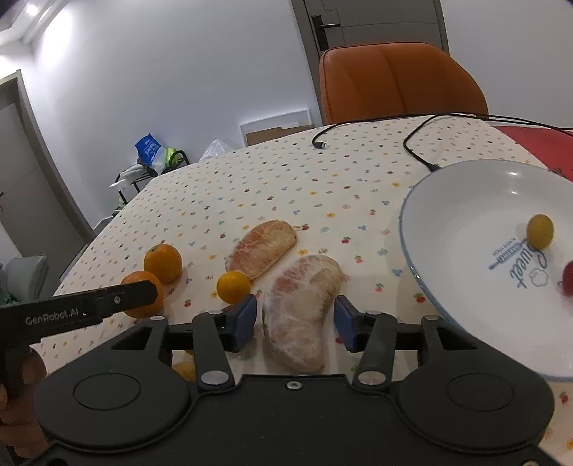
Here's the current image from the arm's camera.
the pomelo segment grip opening	4 cm
Distance (the white plate near (462, 222), the chair near (398, 79))	54 cm
